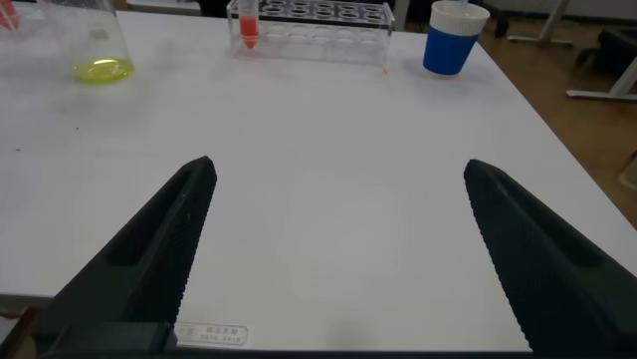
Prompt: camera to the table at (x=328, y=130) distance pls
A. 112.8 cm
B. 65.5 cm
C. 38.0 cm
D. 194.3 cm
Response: C. 38.0 cm

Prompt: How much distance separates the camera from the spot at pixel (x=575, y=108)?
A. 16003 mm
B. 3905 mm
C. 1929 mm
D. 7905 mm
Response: C. 1929 mm

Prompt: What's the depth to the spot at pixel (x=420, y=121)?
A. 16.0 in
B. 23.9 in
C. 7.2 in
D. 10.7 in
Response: A. 16.0 in

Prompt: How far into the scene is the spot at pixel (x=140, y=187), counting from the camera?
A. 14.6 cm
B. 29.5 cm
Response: B. 29.5 cm

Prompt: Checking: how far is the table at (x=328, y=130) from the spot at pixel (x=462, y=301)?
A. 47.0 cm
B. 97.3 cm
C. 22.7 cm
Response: C. 22.7 cm

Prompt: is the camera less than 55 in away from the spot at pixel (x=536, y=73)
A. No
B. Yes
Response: A. No

